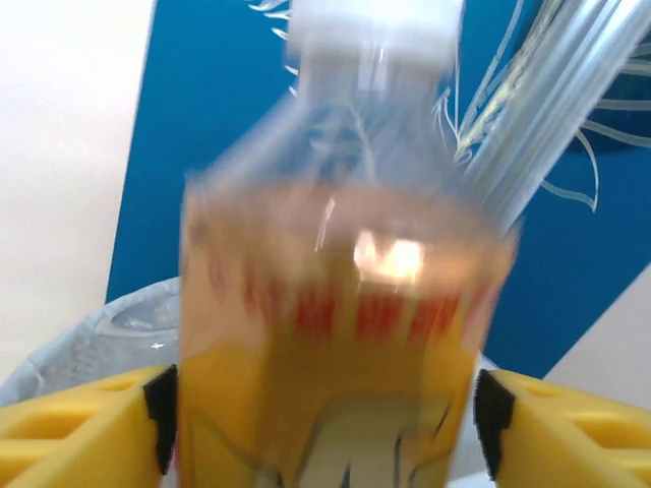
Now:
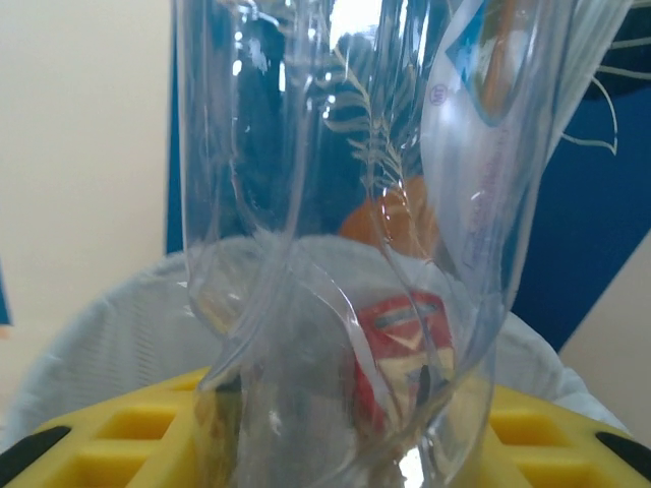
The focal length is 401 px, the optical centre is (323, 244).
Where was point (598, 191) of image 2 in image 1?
[575, 243]
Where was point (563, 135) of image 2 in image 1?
[543, 183]
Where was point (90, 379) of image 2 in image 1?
hidden
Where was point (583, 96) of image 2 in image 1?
[566, 147]
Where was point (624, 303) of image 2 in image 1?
[594, 358]
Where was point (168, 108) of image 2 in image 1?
[135, 105]
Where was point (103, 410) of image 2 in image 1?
on the gripper
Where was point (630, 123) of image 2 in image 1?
[611, 182]
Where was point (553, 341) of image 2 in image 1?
hidden
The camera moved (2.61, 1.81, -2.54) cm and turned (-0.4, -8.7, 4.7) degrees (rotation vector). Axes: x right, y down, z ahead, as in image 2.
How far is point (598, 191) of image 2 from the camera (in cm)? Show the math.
In image 1: (575, 243)
Lens distortion: small
With the camera's turn undone = (575, 243) rotated by (0.4, 8.7, -4.7) degrees = (668, 214)
Disparity in x = 668 − 598 = 70 px
Pixels from centre = 668 − 323 = 345 px
Depth = (focal length × move right − pixels from centre × move ahead) ÷ disparity = (401 × 2.61 − 345 × (-2.54)) ÷ 70 = (1046.61 − (-876.3)) ÷ 70 = 1922.91 ÷ 70 = 27.5 cm
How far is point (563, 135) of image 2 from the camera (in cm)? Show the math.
In image 1: (543, 183)
Lens distortion: small
With the camera's turn undone = (543, 183) rotated by (0.4, 8.7, -4.7) degrees = (624, 151)
Disparity in x = 624 − 563 = 61 px
Pixels from centre = 624 − 323 = 301 px
Depth = (focal length × move right − pixels from centre × move ahead) ÷ disparity = (401 × 2.61 − 301 × (-2.54)) ÷ 61 = (1046.61 − (-764.54)) ÷ 61 = 1811.15 ÷ 61 = 29.7 cm
